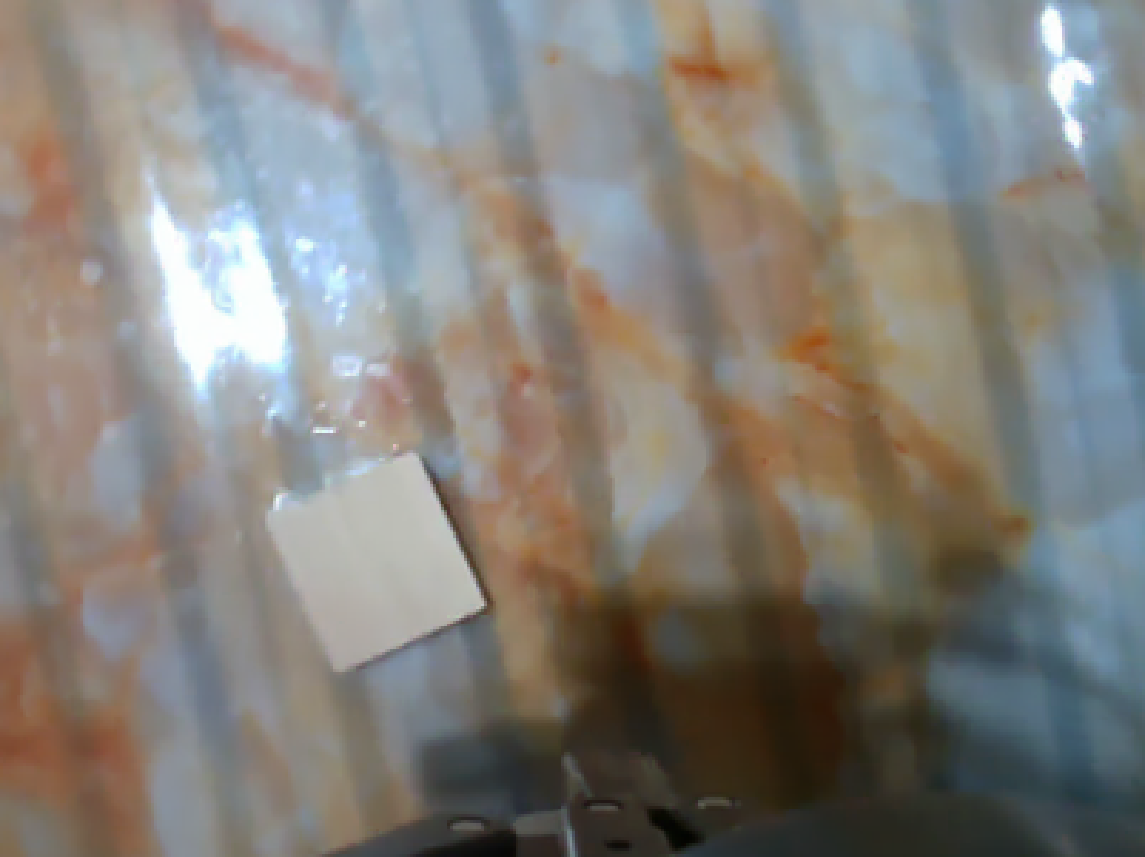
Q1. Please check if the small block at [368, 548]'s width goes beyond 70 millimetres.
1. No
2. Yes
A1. 1. No

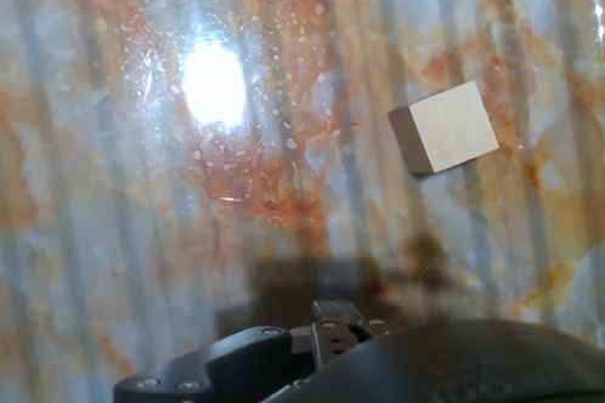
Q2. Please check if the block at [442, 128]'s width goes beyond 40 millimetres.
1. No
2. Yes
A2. 2. Yes

